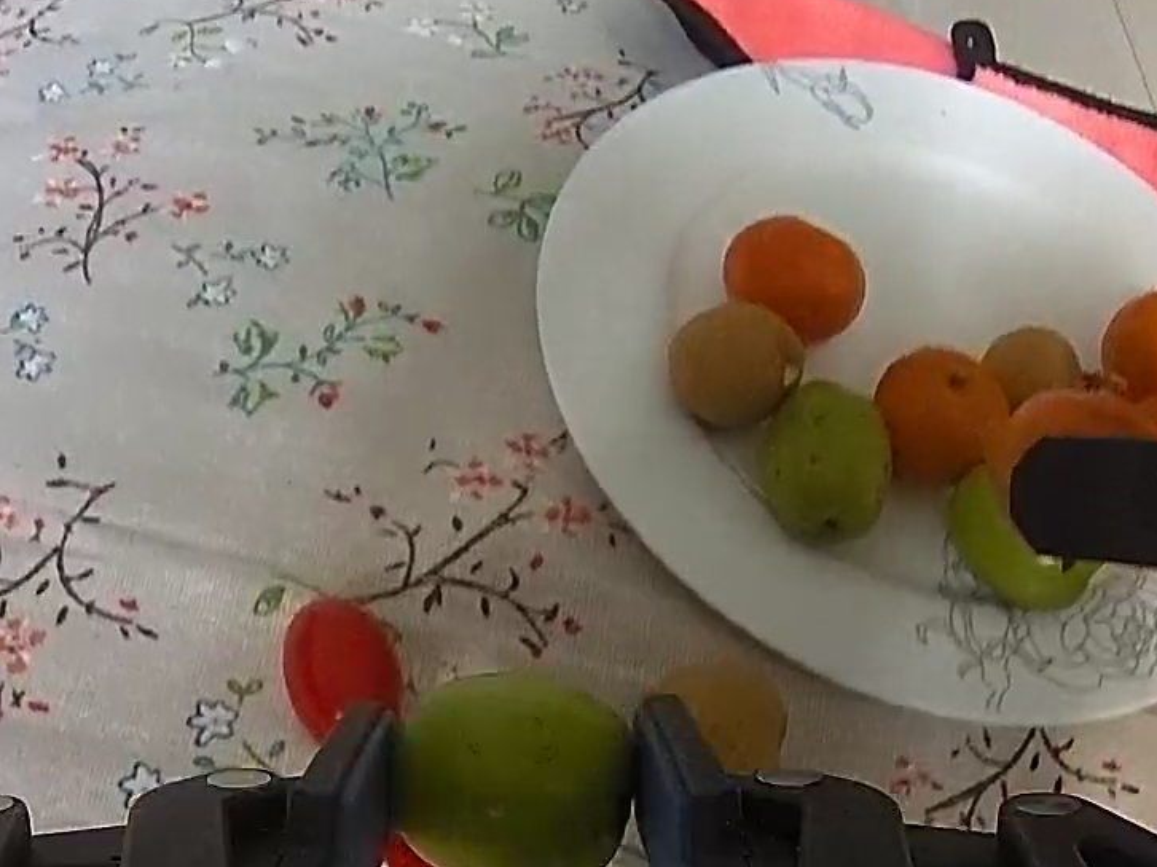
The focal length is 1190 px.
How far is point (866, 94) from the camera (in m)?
0.33
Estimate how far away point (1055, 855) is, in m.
0.08
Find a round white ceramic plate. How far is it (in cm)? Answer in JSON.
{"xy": [987, 220], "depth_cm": 31.3}
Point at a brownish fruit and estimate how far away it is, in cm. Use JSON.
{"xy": [740, 357], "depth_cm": 24.8}
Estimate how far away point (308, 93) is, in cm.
33.6
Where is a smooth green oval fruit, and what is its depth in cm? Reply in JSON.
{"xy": [987, 560], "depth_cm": 23.3}
